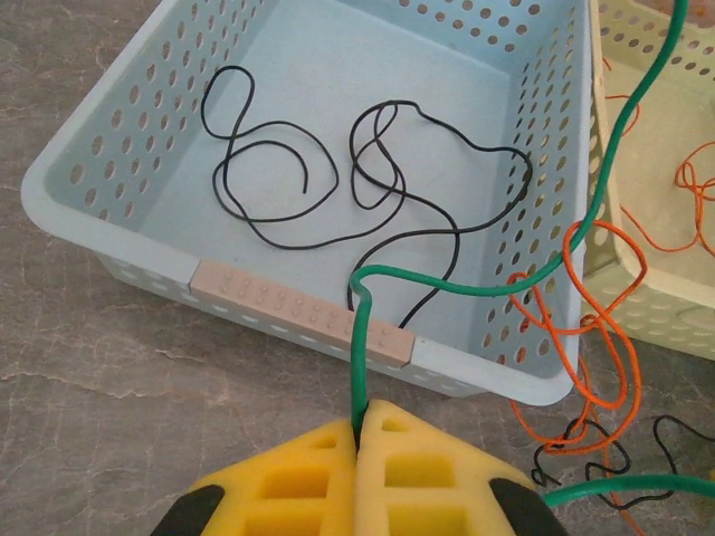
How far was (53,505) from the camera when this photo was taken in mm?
180

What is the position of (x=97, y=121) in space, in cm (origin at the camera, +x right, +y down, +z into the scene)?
(-9.7, -5.6, 16.6)

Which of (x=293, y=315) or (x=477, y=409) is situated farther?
(x=477, y=409)

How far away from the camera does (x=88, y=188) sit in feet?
0.57

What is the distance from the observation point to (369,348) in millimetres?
151

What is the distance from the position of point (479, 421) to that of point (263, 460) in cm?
19.3

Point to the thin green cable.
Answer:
(360, 335)

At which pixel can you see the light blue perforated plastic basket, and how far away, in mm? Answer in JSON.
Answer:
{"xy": [123, 156], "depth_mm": 191}

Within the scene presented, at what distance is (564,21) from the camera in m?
0.29

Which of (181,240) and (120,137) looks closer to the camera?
(120,137)

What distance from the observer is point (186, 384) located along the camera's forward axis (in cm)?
21.0

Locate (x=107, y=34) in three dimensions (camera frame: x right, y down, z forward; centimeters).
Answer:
(-15.7, -15.1, 28.0)

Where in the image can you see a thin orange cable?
(609, 346)

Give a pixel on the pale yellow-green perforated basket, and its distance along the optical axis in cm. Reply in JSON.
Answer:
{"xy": [670, 318], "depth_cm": 23.4}

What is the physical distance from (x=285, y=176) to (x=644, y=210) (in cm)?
26.4

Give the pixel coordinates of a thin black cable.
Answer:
(324,243)

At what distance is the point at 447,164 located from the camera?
0.30 meters

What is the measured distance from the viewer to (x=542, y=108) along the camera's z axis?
276 millimetres

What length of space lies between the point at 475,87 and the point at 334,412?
0.26 meters

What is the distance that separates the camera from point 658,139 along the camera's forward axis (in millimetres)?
362

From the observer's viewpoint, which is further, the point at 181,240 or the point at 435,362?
the point at 181,240
